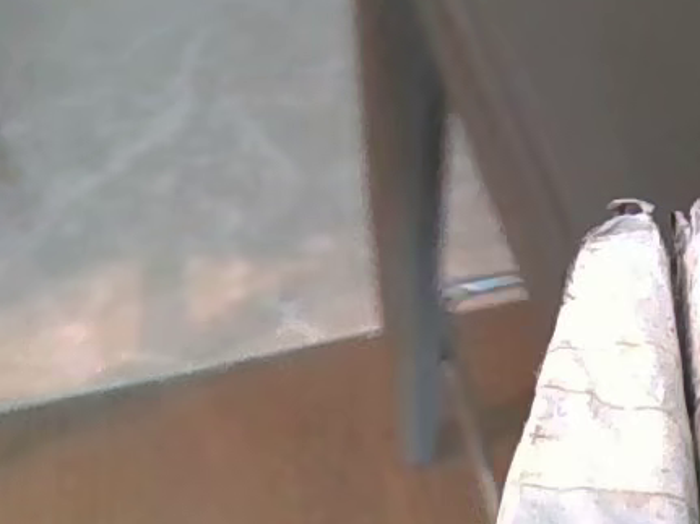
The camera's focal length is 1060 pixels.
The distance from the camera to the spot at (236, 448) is 0.83 meters.
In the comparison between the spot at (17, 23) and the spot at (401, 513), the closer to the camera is the spot at (401, 513).
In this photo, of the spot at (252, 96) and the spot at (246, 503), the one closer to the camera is the spot at (246, 503).
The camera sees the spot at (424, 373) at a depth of 0.70 meters.
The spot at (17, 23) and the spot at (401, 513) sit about 0.66 meters from each other.
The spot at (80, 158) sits 1.03 meters from the camera.
